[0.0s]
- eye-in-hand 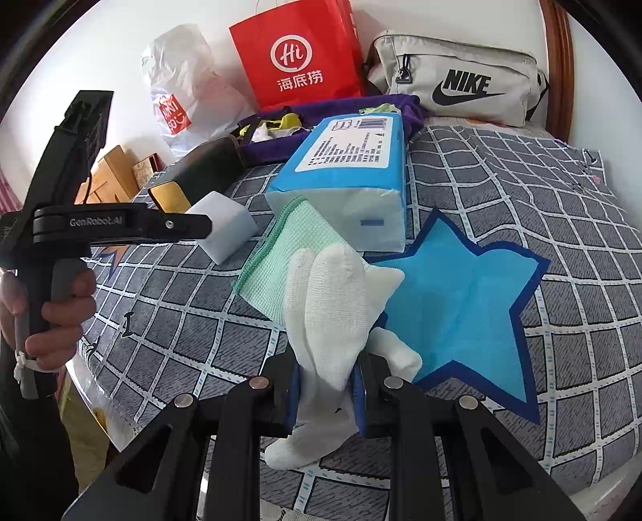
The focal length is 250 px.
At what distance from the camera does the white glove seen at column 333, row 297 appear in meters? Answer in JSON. {"result_m": 0.093}
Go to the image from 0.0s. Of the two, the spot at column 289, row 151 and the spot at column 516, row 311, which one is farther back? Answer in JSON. {"result": "spot at column 289, row 151"}
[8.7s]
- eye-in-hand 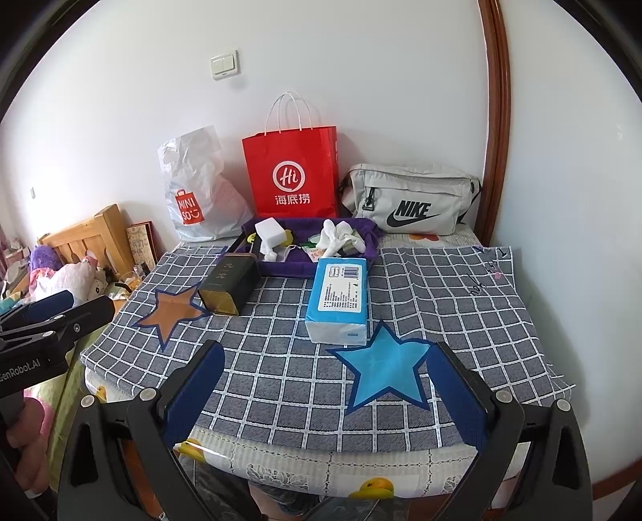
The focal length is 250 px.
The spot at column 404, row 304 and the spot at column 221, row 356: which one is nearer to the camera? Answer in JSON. {"result": "spot at column 221, row 356"}
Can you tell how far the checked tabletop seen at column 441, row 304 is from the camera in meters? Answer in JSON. {"result_m": 0.412}
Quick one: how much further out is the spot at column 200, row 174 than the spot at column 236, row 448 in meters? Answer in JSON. {"result_m": 0.282}
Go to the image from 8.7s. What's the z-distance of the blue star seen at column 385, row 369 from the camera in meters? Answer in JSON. {"result_m": 0.327}
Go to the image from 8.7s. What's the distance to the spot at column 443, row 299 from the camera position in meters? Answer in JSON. {"result_m": 0.425}
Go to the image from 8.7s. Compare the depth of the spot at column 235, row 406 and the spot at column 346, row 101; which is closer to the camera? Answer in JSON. {"result": "spot at column 235, row 406"}
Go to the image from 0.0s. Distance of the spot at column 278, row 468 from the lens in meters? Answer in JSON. {"result_m": 0.089}
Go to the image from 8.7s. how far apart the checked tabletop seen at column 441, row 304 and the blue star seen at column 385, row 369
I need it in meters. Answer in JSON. {"result_m": 0.171}
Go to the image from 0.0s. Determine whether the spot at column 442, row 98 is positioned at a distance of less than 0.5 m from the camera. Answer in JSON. {"result": true}
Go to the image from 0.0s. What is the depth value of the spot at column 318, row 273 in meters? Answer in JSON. {"result_m": 0.094}
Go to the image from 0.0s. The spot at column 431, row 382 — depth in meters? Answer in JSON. {"result_m": 0.104}
